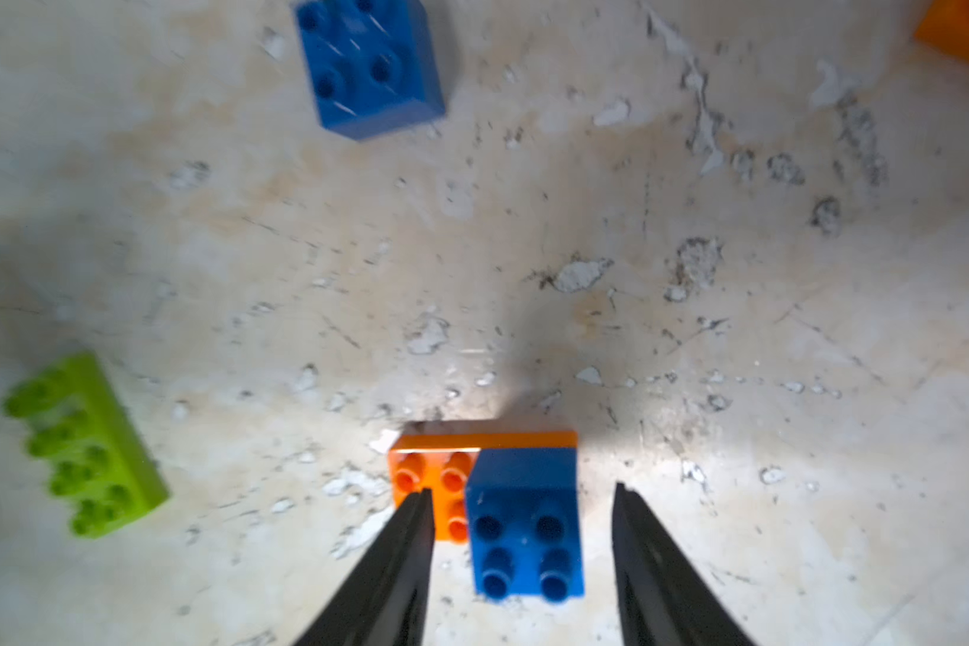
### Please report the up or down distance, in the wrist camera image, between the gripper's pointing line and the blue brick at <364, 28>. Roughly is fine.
Up by 0.10 metres

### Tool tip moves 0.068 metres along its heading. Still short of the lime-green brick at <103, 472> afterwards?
No

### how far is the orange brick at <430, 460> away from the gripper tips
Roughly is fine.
Around 0.04 metres

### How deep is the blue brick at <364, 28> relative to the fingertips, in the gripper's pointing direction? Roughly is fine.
Around 0.06 metres

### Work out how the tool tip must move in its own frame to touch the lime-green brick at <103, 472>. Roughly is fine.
Left by 0.15 metres, down by 0.04 metres and forward by 0.04 metres

